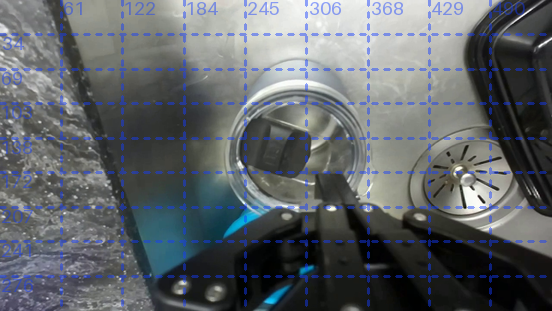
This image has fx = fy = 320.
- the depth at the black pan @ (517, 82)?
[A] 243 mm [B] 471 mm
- [A]
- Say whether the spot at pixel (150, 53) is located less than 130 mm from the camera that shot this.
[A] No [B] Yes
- [A]
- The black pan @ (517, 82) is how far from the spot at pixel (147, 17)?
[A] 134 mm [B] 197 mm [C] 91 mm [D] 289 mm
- [D]
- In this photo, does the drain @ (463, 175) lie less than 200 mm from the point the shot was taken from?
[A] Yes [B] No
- [B]
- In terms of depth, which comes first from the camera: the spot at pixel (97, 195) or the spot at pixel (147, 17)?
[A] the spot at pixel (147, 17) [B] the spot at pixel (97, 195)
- [B]
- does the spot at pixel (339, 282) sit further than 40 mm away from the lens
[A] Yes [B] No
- [A]
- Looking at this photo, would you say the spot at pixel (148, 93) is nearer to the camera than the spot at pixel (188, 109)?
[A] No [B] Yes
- [B]
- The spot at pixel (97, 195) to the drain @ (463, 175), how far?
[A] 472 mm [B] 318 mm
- [B]
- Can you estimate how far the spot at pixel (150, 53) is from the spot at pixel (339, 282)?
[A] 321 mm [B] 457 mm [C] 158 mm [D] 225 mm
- [D]
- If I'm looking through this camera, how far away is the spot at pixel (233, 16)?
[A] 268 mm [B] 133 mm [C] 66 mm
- [A]
